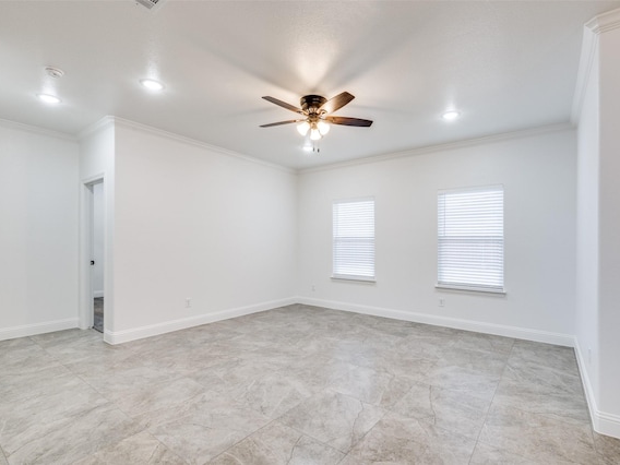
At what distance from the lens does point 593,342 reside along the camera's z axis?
89.3 inches

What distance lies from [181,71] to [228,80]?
40cm

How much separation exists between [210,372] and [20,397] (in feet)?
4.86

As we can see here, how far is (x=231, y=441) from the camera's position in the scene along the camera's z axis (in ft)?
6.97

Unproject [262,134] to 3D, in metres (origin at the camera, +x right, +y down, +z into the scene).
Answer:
(-0.66, -1.38, 4.57)

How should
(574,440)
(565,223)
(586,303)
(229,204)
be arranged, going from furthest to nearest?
1. (229,204)
2. (565,223)
3. (586,303)
4. (574,440)

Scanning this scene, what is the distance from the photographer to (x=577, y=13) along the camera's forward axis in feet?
6.61

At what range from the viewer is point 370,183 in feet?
18.6

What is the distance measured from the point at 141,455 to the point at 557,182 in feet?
16.4

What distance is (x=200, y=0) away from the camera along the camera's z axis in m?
2.03

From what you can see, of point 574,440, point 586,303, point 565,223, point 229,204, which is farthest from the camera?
point 229,204

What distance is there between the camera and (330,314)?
5.64 meters

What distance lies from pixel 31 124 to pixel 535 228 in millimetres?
6818

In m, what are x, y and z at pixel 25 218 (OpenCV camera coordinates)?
(-3.80, -0.18, 4.47)

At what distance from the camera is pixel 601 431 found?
2.07 m

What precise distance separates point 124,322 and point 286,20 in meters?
3.91

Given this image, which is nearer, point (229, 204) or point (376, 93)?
point (376, 93)

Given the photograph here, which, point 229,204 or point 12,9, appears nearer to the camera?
point 12,9

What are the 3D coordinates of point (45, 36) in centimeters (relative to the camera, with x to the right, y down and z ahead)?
(-194, -144, 245)

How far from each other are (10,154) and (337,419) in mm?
5172

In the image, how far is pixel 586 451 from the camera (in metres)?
1.93

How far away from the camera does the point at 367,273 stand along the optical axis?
5.73 m

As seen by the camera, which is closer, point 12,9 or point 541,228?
point 12,9
